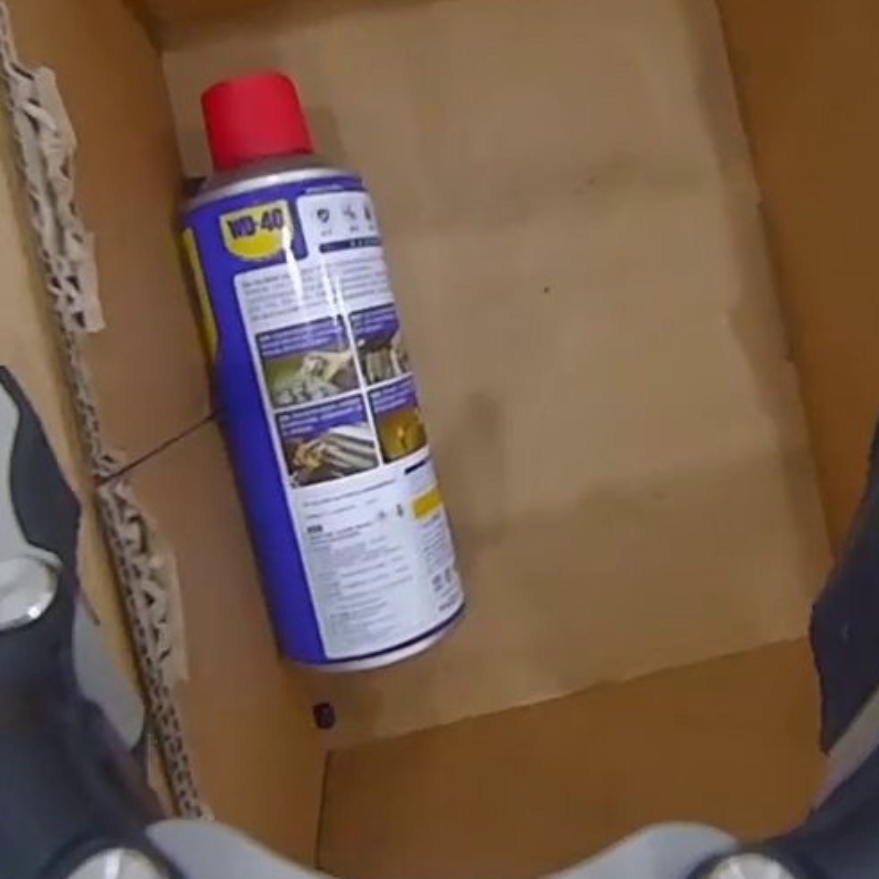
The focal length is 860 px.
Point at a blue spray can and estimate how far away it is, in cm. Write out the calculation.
Location: (323, 418)
Edges: (240, 78), (381, 668)
Size in the image = √((381 − 240)² + (668 − 78)²) = 607 px
Real size ≈ 19.3 cm
Distance from the camera = focal length × real size ÷ size in the image = 860 × 19.3 ÷ 607 = 27.3 cm
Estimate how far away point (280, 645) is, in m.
0.28
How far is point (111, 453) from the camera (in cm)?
17.9
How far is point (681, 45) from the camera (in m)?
0.34
